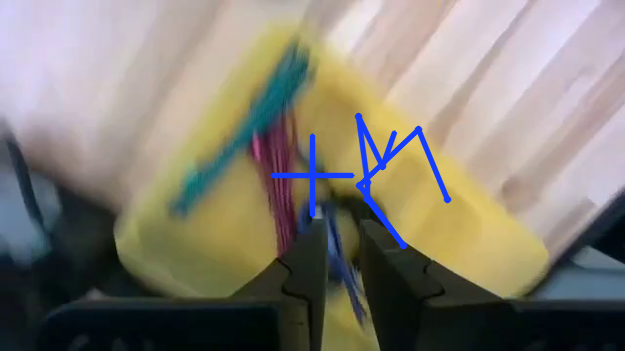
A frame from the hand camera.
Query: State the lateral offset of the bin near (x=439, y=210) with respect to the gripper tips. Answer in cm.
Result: 10.2 cm to the right
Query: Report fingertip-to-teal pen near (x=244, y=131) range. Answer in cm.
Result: 15.9 cm
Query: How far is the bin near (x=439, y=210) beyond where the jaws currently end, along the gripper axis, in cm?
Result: 16.3 cm
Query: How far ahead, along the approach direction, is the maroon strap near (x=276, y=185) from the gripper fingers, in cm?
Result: 14.5 cm
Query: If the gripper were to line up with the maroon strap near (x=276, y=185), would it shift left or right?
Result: left
